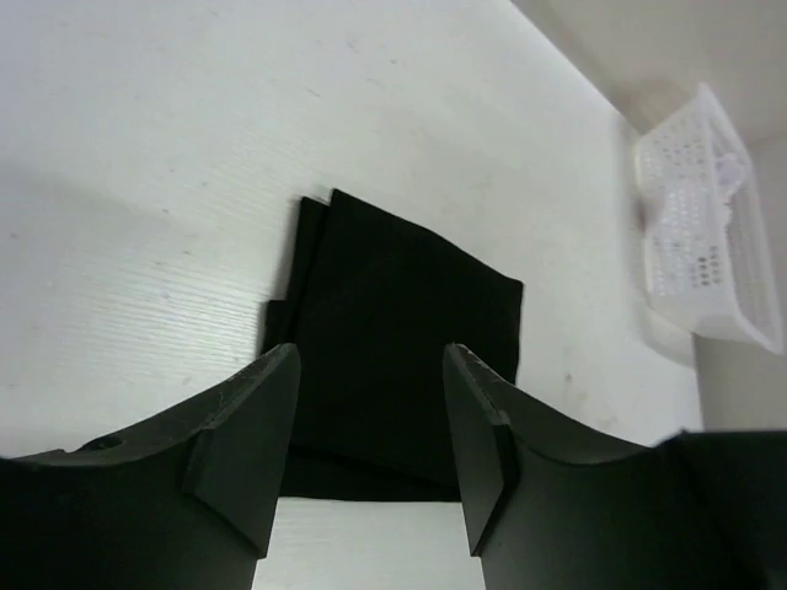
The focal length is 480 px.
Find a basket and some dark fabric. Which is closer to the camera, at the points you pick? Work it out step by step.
Basket: at (708, 269), depth ≈ 58.5 cm
Dark fabric: at (381, 294), depth ≈ 33.0 cm
Compare the depths: 33.0 < 58.5
Closer: dark fabric
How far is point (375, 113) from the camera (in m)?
0.367
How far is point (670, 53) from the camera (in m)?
0.638
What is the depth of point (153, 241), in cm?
24.5
